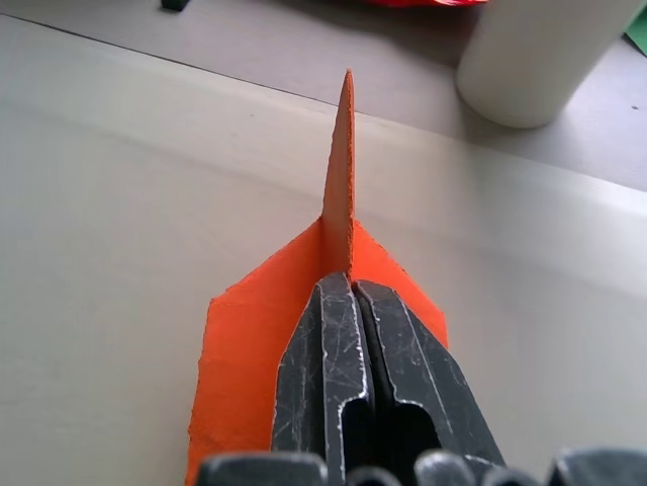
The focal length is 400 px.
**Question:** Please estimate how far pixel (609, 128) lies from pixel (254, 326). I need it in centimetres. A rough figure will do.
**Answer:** Approx. 23 centimetres

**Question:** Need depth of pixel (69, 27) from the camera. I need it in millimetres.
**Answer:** Approx. 219 millimetres

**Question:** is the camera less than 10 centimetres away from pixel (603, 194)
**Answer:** No

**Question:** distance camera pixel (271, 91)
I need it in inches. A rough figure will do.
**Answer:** Approx. 8 inches

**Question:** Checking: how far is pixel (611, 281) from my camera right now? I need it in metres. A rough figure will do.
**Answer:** Approx. 0.18 metres

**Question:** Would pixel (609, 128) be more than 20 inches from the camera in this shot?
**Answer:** No

